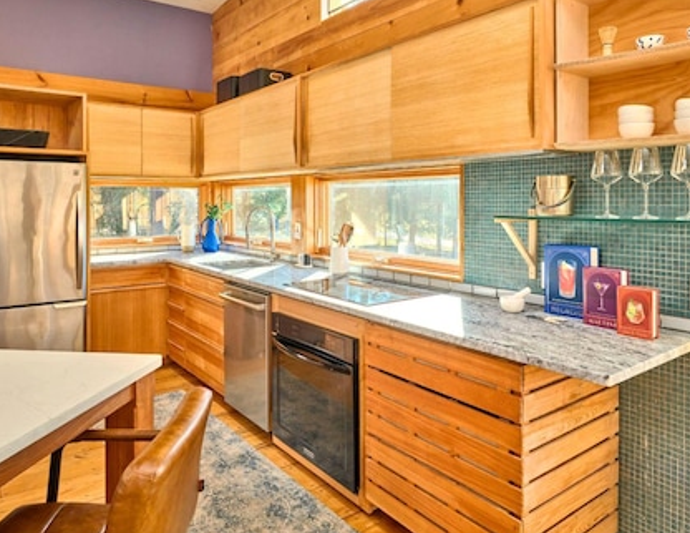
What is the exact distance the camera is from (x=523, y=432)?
64.0 inches

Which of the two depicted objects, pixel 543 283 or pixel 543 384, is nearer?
pixel 543 384

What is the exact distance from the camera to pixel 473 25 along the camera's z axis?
2.09m

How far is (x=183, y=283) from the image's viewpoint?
4.19m

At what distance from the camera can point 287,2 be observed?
3844mm

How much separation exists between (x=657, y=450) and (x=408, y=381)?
922 mm

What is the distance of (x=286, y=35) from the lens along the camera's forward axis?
3.88 m

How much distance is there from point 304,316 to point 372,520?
3.14 ft

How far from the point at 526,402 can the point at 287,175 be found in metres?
2.71

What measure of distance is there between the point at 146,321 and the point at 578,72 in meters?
3.71

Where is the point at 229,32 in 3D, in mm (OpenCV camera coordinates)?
(-979, -2023, 4728)

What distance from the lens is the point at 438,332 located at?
189cm

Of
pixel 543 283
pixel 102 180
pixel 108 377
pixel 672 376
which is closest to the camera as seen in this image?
pixel 108 377

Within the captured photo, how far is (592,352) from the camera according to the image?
1594mm

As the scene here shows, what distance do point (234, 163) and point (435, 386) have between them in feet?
8.69

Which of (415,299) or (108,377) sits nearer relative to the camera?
(108,377)

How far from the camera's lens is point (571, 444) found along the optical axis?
1799mm

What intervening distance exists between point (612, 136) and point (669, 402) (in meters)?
0.98

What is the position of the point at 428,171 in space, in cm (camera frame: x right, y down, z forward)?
(46, -52, 291)

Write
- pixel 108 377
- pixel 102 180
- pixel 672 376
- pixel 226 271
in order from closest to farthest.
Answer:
pixel 108 377 < pixel 672 376 < pixel 226 271 < pixel 102 180

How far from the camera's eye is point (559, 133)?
1.88m

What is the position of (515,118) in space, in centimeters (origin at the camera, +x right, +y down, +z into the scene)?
(64, -55, 195)

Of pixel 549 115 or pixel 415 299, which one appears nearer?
pixel 549 115
